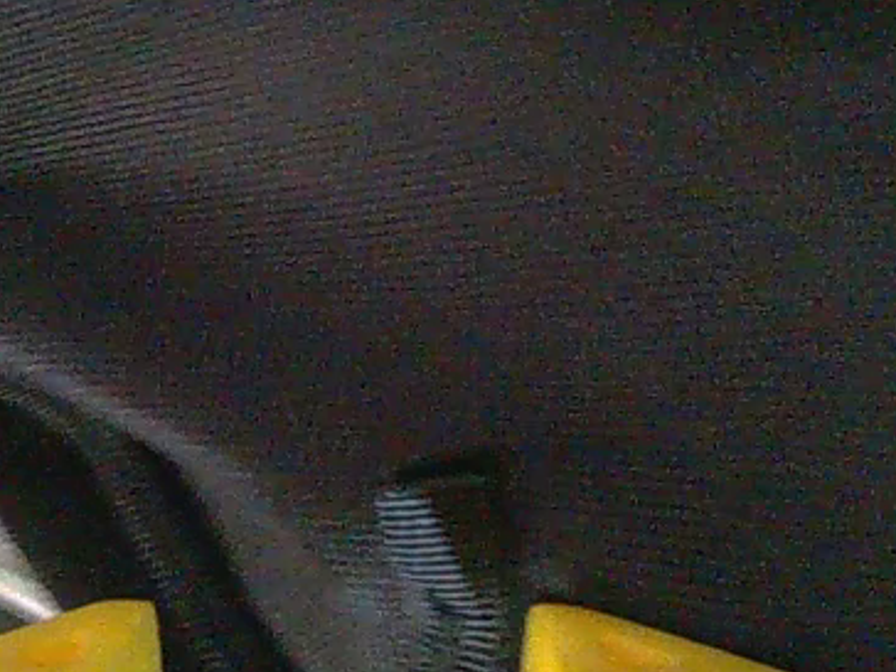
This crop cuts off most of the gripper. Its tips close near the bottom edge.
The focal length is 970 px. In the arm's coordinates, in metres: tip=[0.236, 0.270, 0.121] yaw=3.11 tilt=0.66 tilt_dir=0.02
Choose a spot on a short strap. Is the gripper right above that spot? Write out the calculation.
Short strap: pixel (439, 641)
Spot straight below the gripper: (386, 605)
Error right in the image: about 0.007 m
Error up in the image: about -0.002 m
Image right, in the arm's axes = (cos(yaw), sin(yaw)) = (cos(3.11), sin(3.11)) = (-1.000, 0.032)
Image up, in the arm's axes = (-sin(yaw), cos(yaw)) = (-0.032, -1.000)
Move = error right * image right + error up * image up = 0.007 * (-1.000, 0.032) + (-0.002) * (-0.032, -1.000) = (-0.007, 0.002) m
Goal = tip + move = (0.236, 0.270) + (-0.007, 0.002) = (0.229, 0.272) m
Length of the move = sqrt((-0.007)^2 + 0.002^2) = 0.007 m
Lined up (within 0.02 m)? 0.007 < 0.02, so yes
